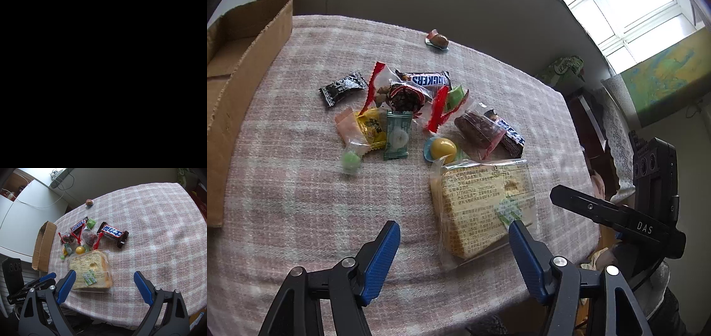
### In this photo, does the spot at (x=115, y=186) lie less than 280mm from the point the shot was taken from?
Nope.

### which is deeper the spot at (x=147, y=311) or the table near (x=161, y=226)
The table near (x=161, y=226) is further away.

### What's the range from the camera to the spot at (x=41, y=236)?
I'd estimate 409mm.

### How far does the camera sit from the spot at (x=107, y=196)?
It's about 244mm away.

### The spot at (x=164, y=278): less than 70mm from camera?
Nope.

